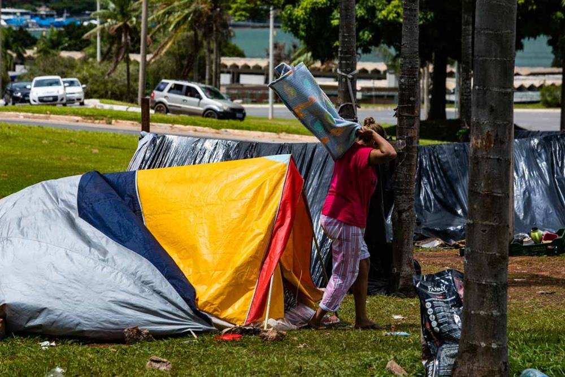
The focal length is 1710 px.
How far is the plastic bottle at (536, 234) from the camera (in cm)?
2365.6
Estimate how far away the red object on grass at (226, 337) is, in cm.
1313.3
